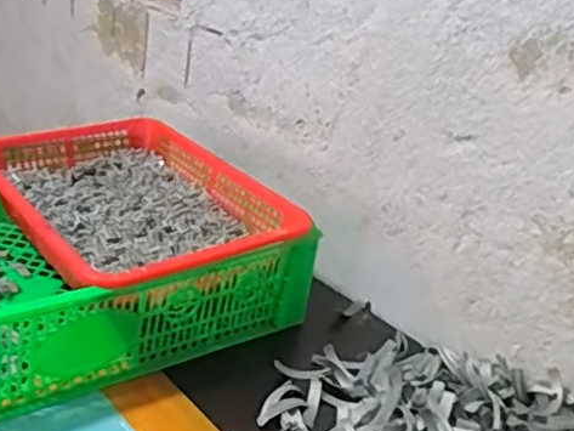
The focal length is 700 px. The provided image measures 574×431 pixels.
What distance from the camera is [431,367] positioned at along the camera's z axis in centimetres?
64.4

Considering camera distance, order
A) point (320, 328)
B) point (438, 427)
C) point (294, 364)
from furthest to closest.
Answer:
point (320, 328)
point (294, 364)
point (438, 427)

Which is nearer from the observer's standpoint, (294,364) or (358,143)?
(294,364)

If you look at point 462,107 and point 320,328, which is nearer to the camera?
point 462,107

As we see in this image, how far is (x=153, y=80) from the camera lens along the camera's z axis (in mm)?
936

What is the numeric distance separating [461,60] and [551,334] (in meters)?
0.243

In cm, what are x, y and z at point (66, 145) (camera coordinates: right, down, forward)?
(-24.1, -7.7, 74.4)

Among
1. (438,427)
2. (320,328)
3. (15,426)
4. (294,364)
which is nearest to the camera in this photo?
(15,426)

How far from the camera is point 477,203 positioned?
642 millimetres

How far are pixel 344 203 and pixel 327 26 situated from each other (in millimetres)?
180

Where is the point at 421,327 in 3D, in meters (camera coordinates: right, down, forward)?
(0.129, 0.109, 0.706)

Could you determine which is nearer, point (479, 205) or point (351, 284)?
point (479, 205)

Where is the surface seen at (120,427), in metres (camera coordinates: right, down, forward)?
(-0.124, 0.159, 0.509)

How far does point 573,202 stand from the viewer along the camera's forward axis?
1.917 ft

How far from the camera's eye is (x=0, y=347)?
478 mm

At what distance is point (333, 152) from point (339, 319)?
17.4 cm

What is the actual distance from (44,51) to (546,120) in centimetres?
86.1

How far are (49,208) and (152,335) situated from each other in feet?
0.651

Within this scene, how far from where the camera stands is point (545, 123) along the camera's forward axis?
587 mm

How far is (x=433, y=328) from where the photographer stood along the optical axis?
698 mm

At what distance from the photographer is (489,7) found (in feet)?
1.971

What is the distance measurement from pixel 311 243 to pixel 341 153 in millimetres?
132

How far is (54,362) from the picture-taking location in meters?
0.515
